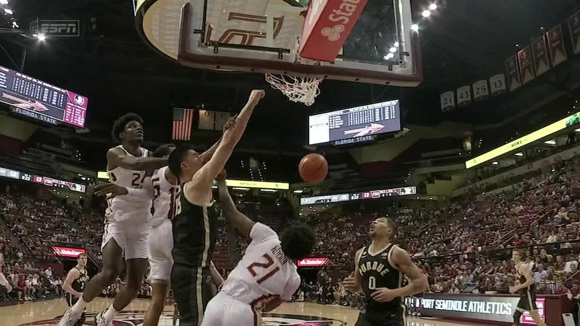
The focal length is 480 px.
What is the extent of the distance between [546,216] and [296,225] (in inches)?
649

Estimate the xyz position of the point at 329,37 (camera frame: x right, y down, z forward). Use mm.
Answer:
(434, -1376, 5285)

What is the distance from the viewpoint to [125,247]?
180 inches

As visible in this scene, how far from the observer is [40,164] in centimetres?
2684

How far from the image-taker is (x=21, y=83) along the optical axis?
1964cm

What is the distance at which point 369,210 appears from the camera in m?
30.6

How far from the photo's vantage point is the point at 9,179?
25.6 m

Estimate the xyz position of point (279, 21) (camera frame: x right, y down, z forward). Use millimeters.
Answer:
(-127, -1754, 6004)

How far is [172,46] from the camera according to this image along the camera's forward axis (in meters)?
7.58

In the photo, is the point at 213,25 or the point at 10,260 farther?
the point at 10,260

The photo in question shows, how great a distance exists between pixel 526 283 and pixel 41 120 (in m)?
19.8

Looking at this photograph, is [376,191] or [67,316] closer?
[67,316]

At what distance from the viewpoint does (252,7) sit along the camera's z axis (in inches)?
250

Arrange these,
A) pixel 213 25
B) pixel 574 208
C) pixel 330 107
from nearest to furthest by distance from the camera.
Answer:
1. pixel 213 25
2. pixel 574 208
3. pixel 330 107

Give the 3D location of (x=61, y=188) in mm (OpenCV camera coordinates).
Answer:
(-13200, 1481, 27953)

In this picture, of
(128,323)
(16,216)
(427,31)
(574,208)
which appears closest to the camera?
(128,323)

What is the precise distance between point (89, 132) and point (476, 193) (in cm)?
2295

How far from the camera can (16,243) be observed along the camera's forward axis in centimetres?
2077

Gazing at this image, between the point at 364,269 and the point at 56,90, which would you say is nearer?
the point at 364,269

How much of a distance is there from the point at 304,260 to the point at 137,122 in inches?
888

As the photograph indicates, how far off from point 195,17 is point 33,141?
85.0 ft

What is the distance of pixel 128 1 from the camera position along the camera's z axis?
16828mm

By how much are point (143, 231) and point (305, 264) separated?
903 inches
